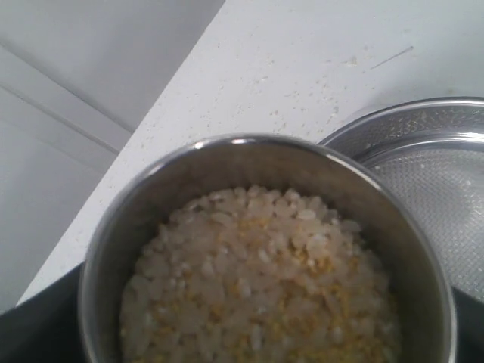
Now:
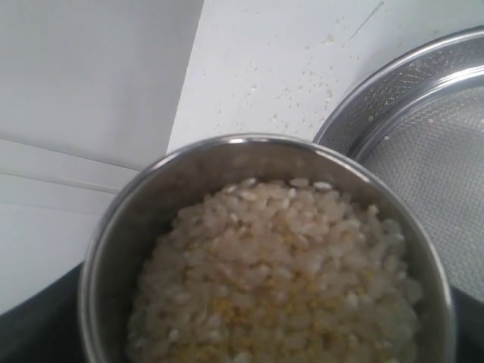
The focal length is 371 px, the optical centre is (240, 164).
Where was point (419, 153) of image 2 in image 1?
[402, 190]
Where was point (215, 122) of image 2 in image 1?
[213, 97]
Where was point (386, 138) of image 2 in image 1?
[376, 167]
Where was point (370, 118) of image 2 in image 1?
[368, 146]
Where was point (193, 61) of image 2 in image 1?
[210, 31]
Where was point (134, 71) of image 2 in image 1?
[138, 17]
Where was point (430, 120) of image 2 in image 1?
[422, 165]
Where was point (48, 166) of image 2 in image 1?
[16, 78]
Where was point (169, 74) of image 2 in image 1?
[170, 34]
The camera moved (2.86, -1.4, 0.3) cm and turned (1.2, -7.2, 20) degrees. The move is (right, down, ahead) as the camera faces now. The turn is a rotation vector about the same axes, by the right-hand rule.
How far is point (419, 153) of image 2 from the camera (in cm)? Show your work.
Same point in image 1: (402, 190)
Lens distortion: small
Without the rotation = (402, 190) rotated by (-1.2, 7.2, -20) degrees = (461, 130)
Shift in x = 461 − 419 = 42 px
Pixels from centre = 461 − 240 = 221 px
Depth = (focal length × move right − pixels from centre × move ahead) ÷ shift = (371 × 2.86 − 221 × 0.3) ÷ 42 = (1061.06 − 66.3) ÷ 42 = 994.76 ÷ 42 = 23.7 cm
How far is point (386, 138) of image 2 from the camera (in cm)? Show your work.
Same point in image 1: (376, 167)
Lens distortion: small
Without the rotation = (376, 167) rotated by (-1.2, 7.2, -20) degrees = (424, 117)
Shift in x = 424 − 386 = 38 px
Pixels from centre = 424 − 240 = 184 px
Depth = (focal length × move right − pixels from centre × move ahead) ÷ shift = (371 × 2.86 − 184 × 0.3) ÷ 38 = (1061.06 − 55.2) ÷ 38 = 1005.86 ÷ 38 = 26.5 cm
